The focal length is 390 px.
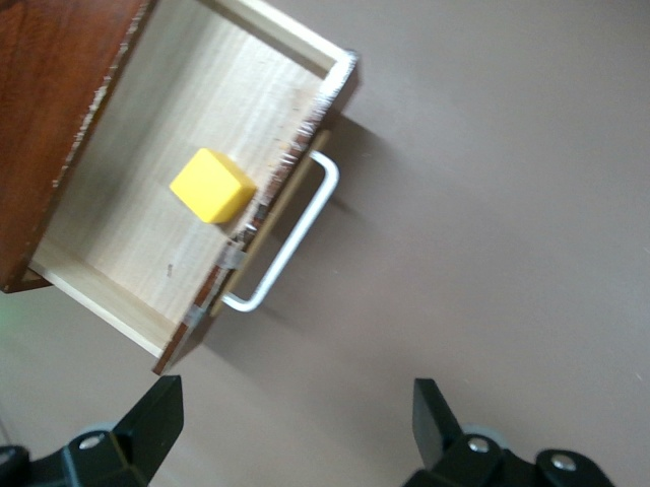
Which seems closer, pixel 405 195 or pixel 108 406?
pixel 405 195

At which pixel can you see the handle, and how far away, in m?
(298,232), 0.360 m

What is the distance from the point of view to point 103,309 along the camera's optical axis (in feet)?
1.209

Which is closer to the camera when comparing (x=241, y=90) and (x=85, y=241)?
(x=241, y=90)

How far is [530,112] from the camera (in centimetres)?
44.5

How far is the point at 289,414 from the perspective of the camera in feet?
1.724

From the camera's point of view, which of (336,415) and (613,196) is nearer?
(613,196)

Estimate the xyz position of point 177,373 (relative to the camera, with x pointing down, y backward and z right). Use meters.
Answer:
(0.182, -0.552, -0.212)

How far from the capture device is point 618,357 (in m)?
0.446

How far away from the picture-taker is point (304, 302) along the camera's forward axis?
20.11 inches

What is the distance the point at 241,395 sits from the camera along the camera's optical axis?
53.7cm

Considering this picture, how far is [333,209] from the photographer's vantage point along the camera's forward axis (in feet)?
1.624

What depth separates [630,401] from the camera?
447 mm

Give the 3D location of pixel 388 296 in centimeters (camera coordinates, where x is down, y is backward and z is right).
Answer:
(6.4, -49.0, 7.6)

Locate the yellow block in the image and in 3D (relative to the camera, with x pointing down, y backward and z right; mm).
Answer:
[210,186], at (-52, -345, -103)

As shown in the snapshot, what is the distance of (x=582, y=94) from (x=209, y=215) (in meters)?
0.422

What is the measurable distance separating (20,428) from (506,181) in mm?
794

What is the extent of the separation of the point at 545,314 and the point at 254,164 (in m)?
0.371

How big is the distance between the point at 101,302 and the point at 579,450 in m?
0.556
